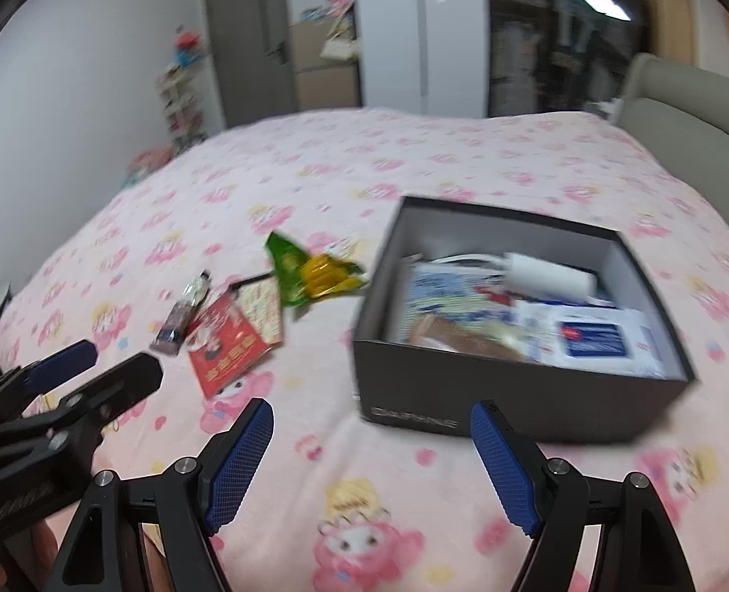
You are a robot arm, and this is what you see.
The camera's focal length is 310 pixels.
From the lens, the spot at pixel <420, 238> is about 40 centimetres away.
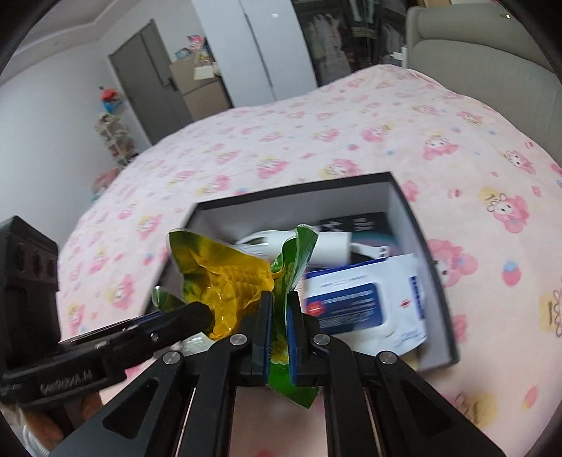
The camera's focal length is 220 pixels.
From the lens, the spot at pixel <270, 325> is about 9 centimetres away.
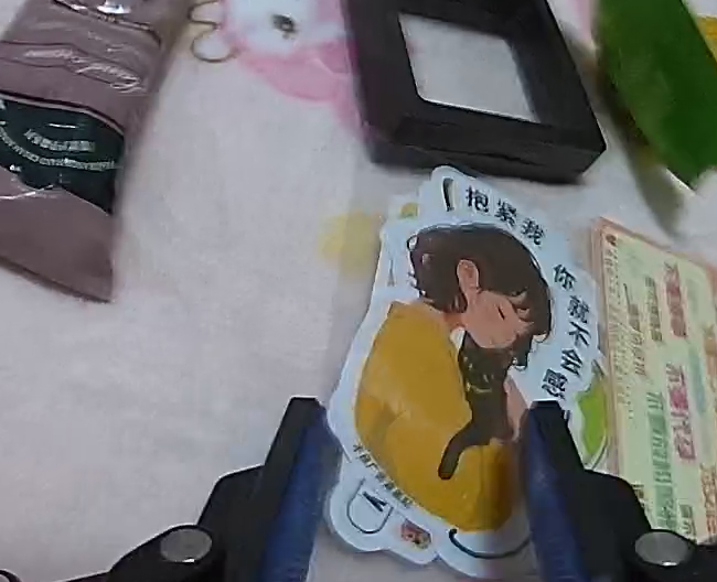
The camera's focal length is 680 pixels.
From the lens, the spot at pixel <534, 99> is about 19 centimetres away.
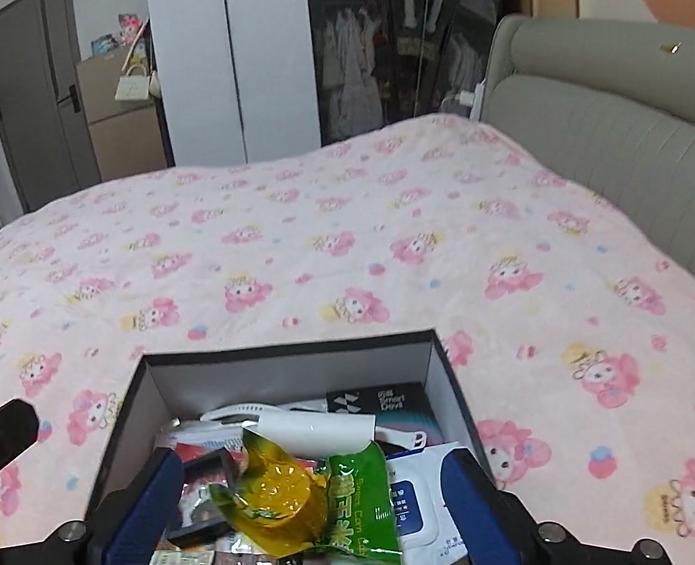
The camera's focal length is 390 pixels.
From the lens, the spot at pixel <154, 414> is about 35 centimetres away.
